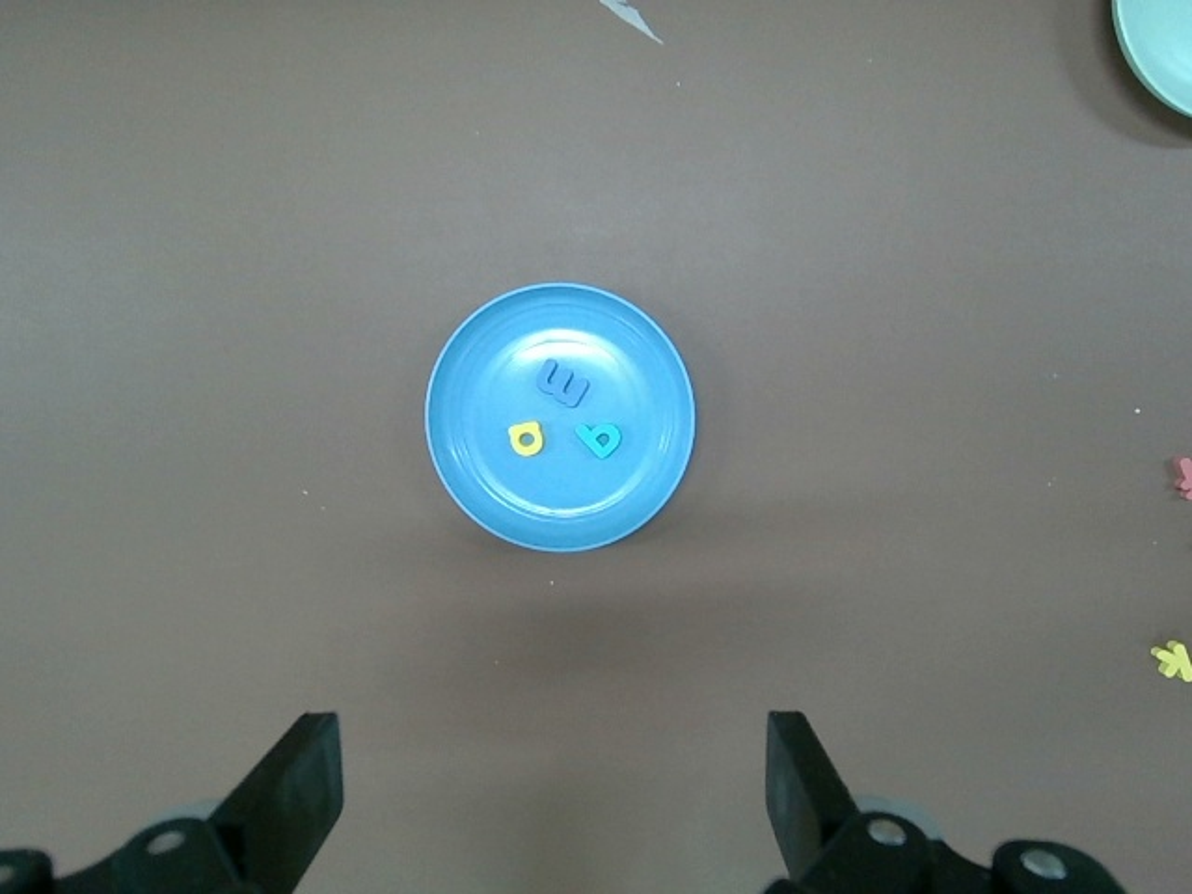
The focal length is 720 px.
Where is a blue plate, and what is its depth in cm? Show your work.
Pixel: (561, 405)
Endpoints: (425, 417), (693, 417)
Size in pixels = 693 - 425 = 268 px
Real size ≈ 19.7 cm
Distance = focal length · real size / size in pixels = 720 · 19.7 / 268 = 52.9 cm
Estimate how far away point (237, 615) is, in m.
0.581
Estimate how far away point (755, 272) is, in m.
0.534
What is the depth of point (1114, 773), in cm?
58.1
